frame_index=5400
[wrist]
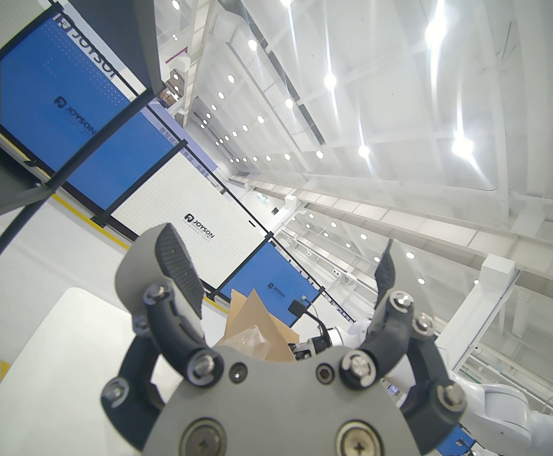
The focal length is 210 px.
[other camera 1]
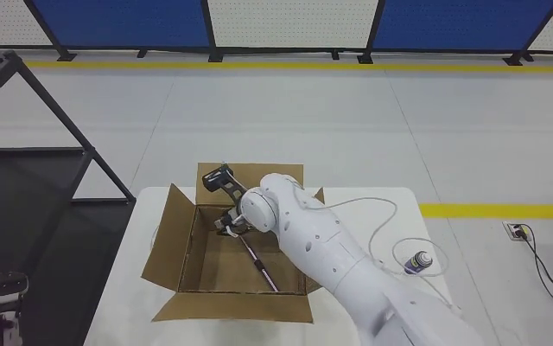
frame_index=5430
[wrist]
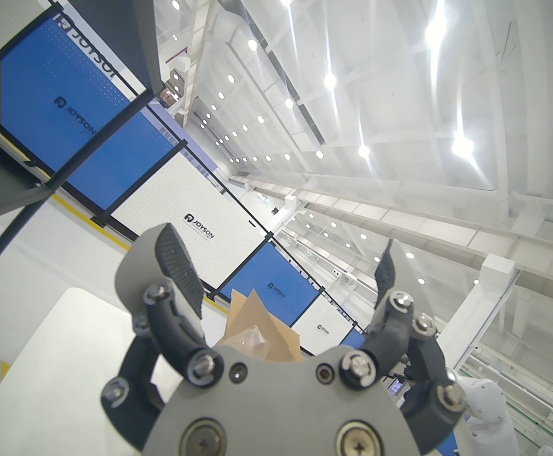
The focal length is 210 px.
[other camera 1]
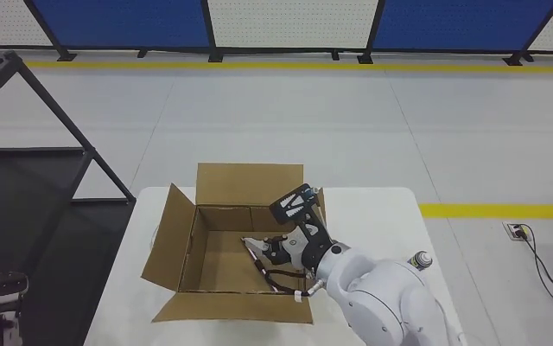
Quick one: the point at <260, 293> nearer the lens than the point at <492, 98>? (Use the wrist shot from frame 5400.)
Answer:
yep
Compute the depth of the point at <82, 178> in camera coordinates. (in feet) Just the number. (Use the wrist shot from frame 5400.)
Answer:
6.0
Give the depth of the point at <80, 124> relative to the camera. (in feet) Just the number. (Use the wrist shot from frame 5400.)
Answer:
5.6
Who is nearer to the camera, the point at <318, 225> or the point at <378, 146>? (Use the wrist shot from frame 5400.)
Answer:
point at <378, 146>
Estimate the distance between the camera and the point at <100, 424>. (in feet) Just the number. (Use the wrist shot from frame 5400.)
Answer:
0.9
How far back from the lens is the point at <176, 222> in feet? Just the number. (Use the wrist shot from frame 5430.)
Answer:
7.5
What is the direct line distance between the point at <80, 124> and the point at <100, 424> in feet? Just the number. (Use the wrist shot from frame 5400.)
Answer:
7.9
